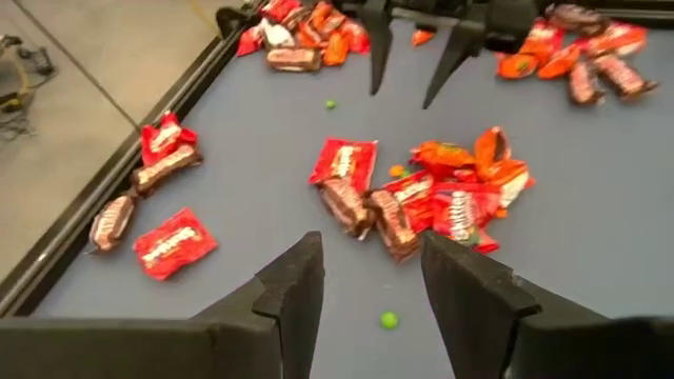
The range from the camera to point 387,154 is 44.6 cm.
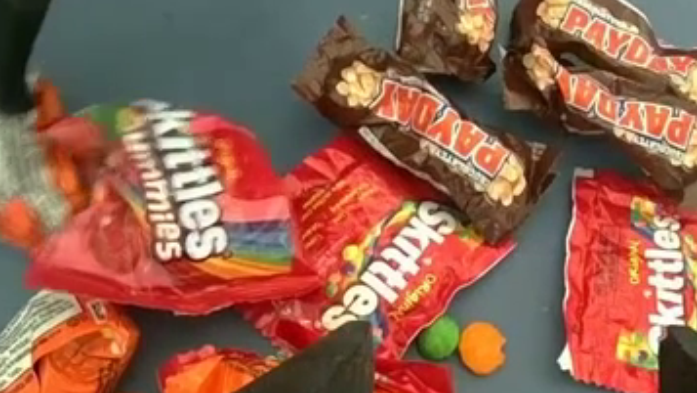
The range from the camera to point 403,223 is 21.0 cm.
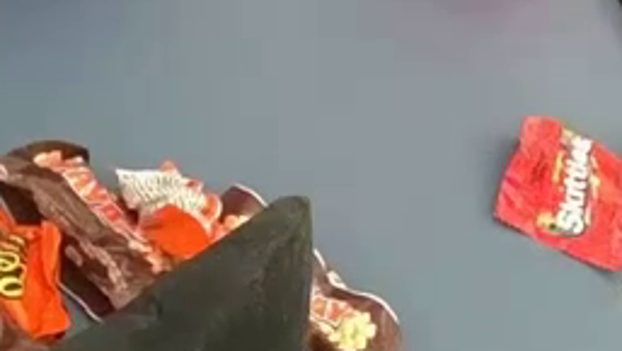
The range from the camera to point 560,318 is 37.4 cm.
